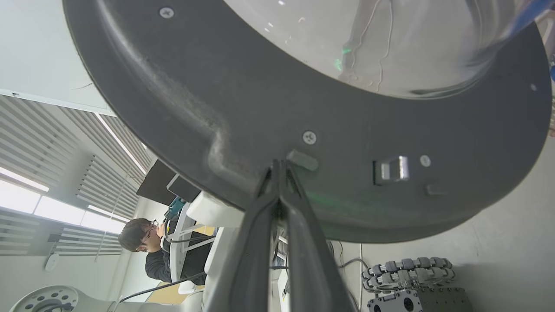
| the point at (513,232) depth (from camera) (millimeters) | 413 |
